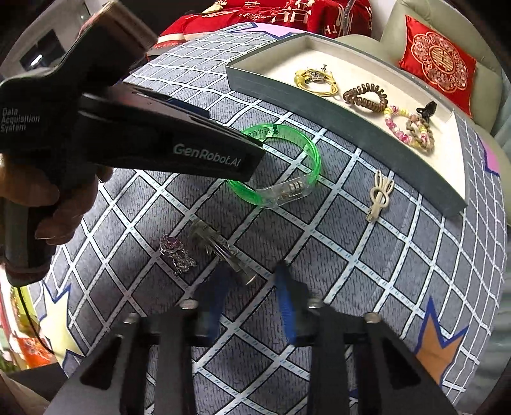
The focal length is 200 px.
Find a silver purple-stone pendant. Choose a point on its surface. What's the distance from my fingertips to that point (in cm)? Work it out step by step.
Where the fingertips would meet: at (251, 272), depth ≈ 12.9 cm
Silver purple-stone pendant: at (174, 251), depth ≈ 13.0 cm
Forward = object depth − fingertip depth = 13.0 − 12.9 = 0.1 cm
Right of the fingertips ≈ -5.5 cm
Down from the fingertips ≈ -1.3 cm
Straight-line distance = √(forward² + right² + down²) = √(0.1² + (-5.5)² + (-1.3)²) = 5.7 cm
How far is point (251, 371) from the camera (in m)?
0.105
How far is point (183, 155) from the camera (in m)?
0.074
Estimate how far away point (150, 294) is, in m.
0.129
